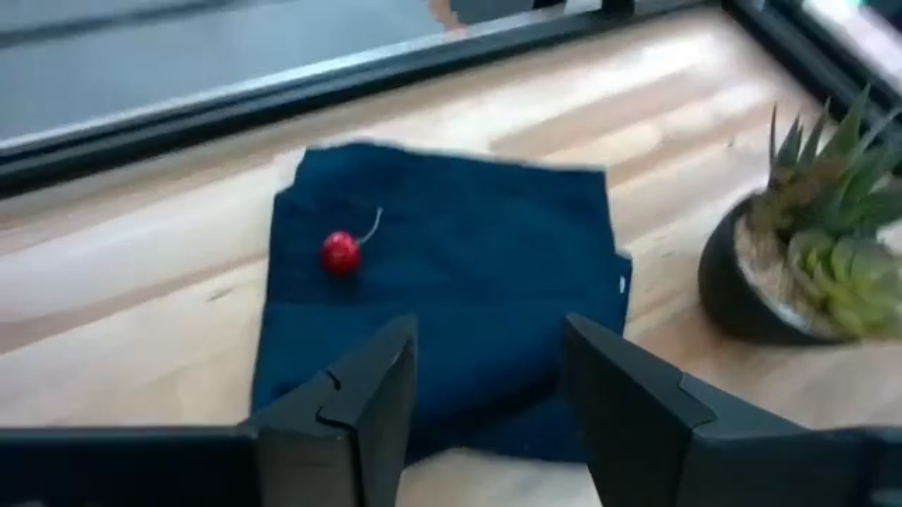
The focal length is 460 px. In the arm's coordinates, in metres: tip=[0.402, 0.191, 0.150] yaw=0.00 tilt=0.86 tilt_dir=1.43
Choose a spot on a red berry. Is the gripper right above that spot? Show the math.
Red berry: at (340, 252)
Where the gripper would land: (433, 421)
Offset right in the image ≈ -0.055 m
Offset up in the image ≈ 0.093 m
Image right, in the arm's axes = (cos(yaw), sin(yaw)) = (cos(0.00), sin(0.00)) = (1.000, 0.000)
Image up, in the arm's axes = (-sin(yaw), cos(yaw)) = (0.000, 1.000)
Move = offset right * image right + offset up * image up = -0.055 * (1.000, 0.000) + 0.093 * (0.000, 1.000) = (-0.055, 0.093) m
Target = tip + move = (0.402, 0.191) + (-0.055, 0.093) = (0.347, 0.284) m
Distance to move = sqrt((-0.055)^2 + 0.093^2) = 0.108 m
Lined up (within 0.02 m)? 0.108 >= 0.02, so no
